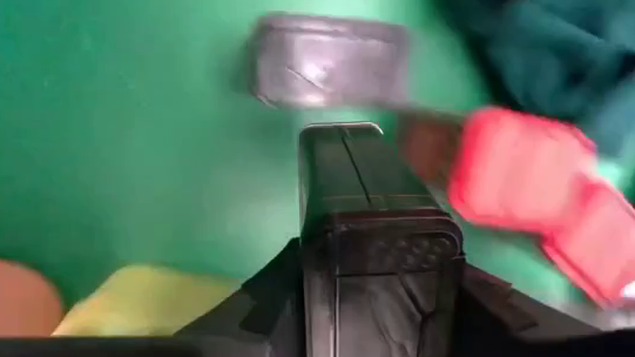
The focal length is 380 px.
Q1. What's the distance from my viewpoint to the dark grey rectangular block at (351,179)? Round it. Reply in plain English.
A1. It's about 9 centimetres away.

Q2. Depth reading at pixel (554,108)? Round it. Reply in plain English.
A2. Around 22 centimetres.

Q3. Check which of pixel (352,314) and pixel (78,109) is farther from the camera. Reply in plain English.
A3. Pixel (78,109) is the more distant one.

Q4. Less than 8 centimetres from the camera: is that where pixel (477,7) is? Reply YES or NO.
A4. NO.

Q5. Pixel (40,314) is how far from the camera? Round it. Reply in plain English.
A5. It's 19 centimetres away.

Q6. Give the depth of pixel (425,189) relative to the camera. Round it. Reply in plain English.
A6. It's about 9 centimetres away.

